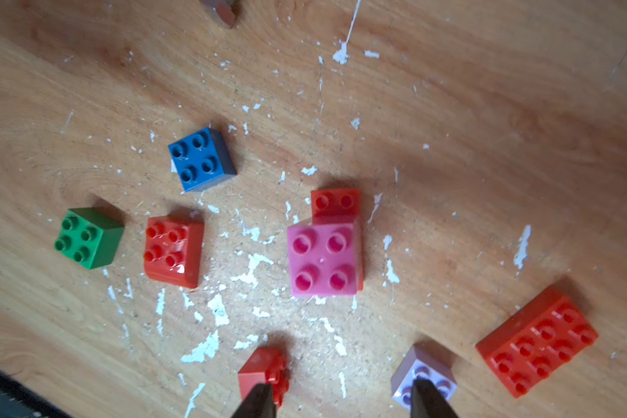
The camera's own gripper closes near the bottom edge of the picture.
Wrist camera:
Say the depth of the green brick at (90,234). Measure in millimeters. 214 mm
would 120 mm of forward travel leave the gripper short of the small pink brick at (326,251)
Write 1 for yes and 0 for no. 0
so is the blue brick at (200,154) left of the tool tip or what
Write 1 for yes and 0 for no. 1
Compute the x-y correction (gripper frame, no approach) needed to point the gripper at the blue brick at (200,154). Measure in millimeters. left by 97 mm; up by 38 mm
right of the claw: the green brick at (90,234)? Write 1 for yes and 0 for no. 0
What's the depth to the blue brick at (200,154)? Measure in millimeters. 203 mm
